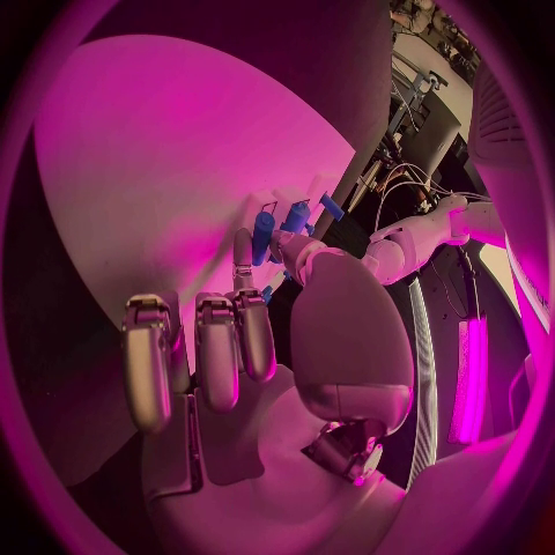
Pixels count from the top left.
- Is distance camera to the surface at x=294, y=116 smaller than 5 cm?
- nope
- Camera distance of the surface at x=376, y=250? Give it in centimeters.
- 30 cm
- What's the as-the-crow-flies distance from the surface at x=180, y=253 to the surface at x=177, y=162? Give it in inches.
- 2 in
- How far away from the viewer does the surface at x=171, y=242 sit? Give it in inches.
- 3 in
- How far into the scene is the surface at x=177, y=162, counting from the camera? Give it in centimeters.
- 5 cm
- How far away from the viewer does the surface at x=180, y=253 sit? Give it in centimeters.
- 9 cm
